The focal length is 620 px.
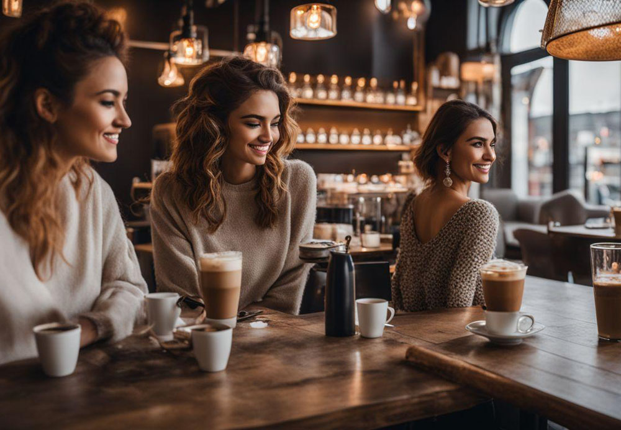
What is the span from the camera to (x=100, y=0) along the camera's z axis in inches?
278

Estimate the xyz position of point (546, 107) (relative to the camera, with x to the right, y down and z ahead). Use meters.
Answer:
(3.19, -1.46, 8.33)

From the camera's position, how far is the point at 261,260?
2330 millimetres

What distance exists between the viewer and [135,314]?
1618mm

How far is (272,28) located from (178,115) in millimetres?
6035

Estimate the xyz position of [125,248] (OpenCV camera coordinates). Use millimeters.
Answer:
(-527, 97, 1756)

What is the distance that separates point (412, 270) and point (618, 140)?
6.29 metres

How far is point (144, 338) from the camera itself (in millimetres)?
1575

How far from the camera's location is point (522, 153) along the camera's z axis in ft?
29.0

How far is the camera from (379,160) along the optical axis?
8.77m

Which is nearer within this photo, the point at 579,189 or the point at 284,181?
the point at 284,181

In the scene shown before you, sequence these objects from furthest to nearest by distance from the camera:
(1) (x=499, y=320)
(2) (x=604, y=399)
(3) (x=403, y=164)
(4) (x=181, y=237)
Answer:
(3) (x=403, y=164)
(4) (x=181, y=237)
(1) (x=499, y=320)
(2) (x=604, y=399)

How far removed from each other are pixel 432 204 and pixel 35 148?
1.46 metres

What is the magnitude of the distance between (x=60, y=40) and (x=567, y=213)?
638 cm

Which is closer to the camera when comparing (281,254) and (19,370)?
(19,370)

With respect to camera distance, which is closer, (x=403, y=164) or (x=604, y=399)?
(x=604, y=399)

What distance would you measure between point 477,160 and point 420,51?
22.9 feet

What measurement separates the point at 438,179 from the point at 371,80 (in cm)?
630

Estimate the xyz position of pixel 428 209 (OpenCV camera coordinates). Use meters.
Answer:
(0.46, -0.02, 2.40)

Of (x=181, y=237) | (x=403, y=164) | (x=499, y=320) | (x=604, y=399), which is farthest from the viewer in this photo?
(x=403, y=164)

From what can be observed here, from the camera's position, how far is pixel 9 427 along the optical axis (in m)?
1.03

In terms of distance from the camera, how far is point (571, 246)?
496 cm

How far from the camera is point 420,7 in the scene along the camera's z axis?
6.16m
